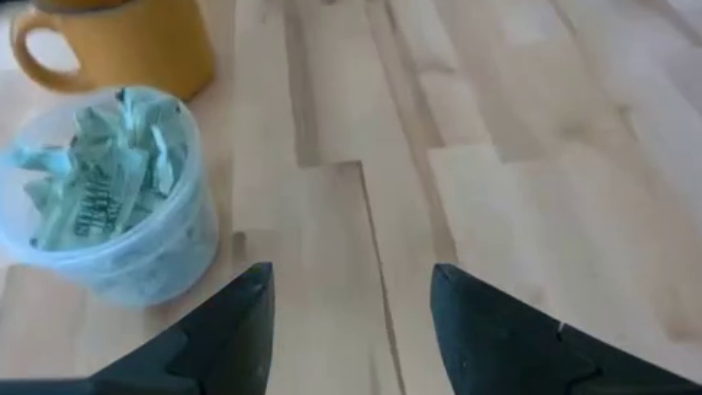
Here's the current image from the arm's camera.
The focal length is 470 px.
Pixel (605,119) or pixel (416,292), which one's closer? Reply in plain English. I'd say pixel (416,292).
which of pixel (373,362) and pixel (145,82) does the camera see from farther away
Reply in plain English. It would be pixel (145,82).
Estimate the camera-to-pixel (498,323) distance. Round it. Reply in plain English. Roughly 0.08 metres from the viewpoint.
